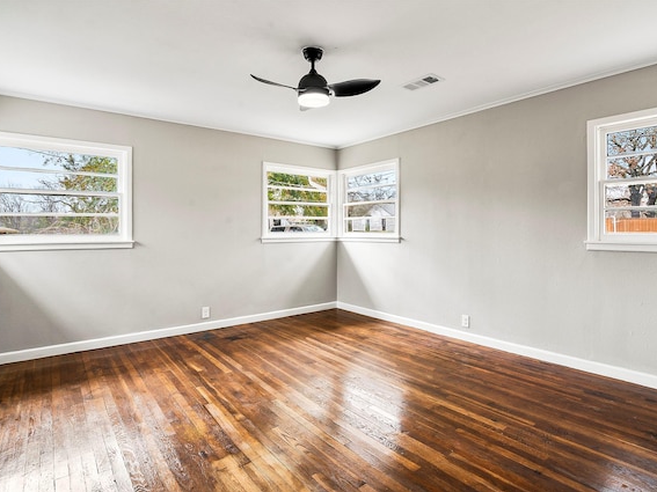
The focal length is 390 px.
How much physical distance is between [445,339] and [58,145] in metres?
4.76

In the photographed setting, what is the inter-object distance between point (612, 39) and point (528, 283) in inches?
86.4

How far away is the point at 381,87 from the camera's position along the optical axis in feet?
12.2

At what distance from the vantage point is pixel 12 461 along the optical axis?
224cm

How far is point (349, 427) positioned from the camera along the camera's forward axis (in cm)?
255

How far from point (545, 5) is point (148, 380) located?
4.06 metres

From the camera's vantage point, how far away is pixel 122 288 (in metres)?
4.48

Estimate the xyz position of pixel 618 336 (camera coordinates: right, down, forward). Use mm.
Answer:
(2515, 783, 3329)

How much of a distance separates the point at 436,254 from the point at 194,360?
3027mm

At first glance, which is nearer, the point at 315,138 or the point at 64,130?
the point at 64,130

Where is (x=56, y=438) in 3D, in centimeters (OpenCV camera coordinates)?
(-172, 122, 249)

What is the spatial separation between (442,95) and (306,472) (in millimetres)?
3550

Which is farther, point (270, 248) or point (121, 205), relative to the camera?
point (270, 248)

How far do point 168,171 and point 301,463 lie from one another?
149 inches

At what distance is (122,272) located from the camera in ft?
14.7

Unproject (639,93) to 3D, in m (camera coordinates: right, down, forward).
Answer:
(2.57, -1.26, 3.17)

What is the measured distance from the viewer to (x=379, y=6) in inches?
93.2

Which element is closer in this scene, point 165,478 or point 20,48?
point 165,478

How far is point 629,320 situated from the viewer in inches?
129

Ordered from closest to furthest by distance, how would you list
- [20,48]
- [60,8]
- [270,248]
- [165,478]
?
[165,478], [60,8], [20,48], [270,248]

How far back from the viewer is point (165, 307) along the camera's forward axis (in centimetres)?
478

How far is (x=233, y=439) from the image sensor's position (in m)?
2.43

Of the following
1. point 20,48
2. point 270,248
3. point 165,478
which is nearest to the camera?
point 165,478
